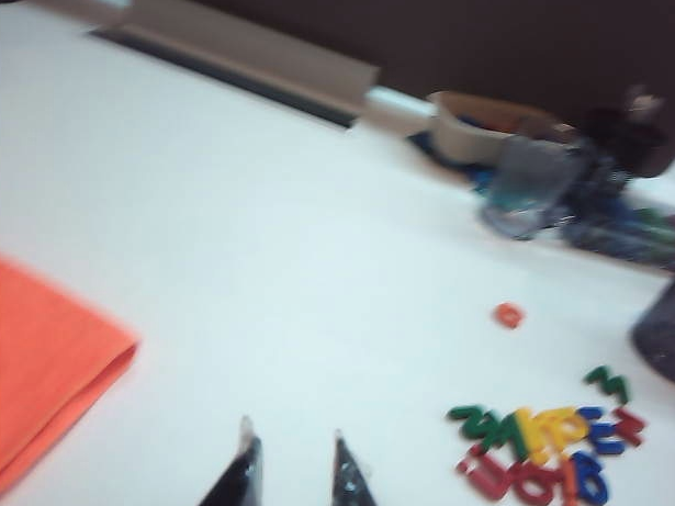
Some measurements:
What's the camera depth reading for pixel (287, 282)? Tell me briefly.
About 15.0 in.

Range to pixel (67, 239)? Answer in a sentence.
It's 14.1 in away.

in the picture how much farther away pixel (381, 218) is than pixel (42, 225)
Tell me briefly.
About 4.8 in further away.

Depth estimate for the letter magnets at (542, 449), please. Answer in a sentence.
I'd estimate 12.3 in.

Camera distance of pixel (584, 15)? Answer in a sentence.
I'd estimate 23.1 in.

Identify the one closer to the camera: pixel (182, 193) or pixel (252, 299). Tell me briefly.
Pixel (252, 299), I think.

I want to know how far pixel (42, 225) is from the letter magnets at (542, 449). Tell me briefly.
Around 14.7 in.

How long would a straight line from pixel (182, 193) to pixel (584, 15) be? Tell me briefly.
roughly 20.0 in

